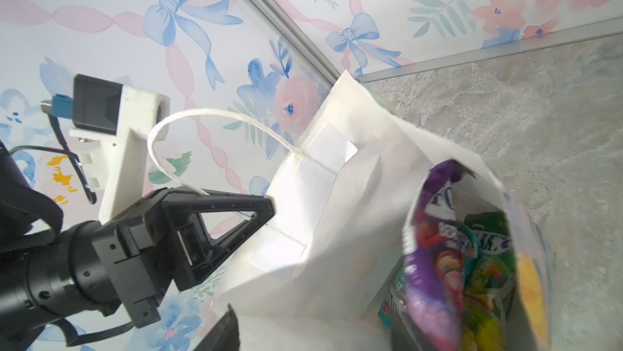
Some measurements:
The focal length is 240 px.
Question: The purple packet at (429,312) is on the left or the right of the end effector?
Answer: Right

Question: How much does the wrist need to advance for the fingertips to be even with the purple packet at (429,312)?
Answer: About 0.9 cm

